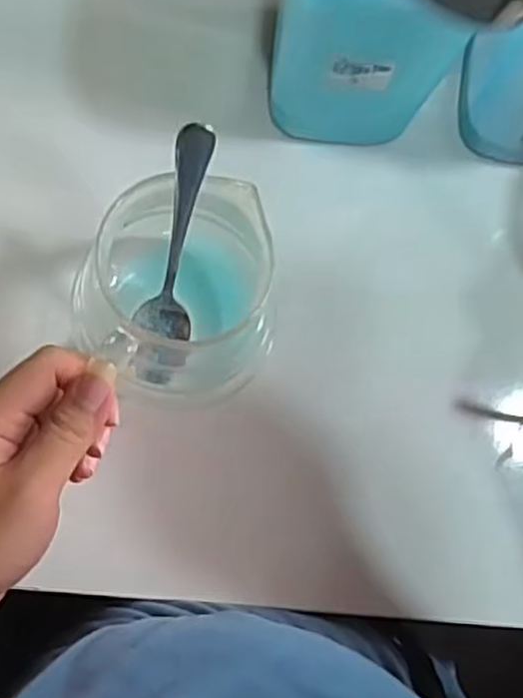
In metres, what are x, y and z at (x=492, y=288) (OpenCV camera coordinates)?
(0.136, -0.033, 0.475)

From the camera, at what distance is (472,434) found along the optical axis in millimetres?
455

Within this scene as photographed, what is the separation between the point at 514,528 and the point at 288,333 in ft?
0.570

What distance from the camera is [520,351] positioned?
466 mm

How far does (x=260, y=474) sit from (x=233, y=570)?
5.7 centimetres

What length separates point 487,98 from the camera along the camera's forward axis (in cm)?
45.2

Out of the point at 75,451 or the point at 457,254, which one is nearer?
the point at 75,451

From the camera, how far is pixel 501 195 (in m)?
0.484

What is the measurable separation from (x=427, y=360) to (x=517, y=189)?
0.389 ft

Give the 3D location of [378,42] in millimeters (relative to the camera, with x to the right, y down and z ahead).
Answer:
(53, -138, 379)

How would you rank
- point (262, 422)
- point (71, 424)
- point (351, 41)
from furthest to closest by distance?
point (262, 422), point (351, 41), point (71, 424)

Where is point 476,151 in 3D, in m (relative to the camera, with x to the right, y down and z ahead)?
(0.125, -0.113, 0.480)

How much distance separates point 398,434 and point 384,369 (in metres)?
0.039

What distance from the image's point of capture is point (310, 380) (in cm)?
44.7

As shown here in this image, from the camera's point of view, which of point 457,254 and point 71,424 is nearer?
point 71,424

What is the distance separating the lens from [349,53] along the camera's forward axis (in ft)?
1.262

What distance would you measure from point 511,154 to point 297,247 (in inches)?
5.19

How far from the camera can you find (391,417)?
45.1 centimetres

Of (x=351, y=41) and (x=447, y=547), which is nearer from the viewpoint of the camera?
(x=351, y=41)

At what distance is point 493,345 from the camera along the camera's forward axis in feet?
1.532

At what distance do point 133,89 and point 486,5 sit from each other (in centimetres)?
26.6

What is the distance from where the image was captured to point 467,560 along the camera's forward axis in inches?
17.55

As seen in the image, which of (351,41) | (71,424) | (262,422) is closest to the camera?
(71,424)
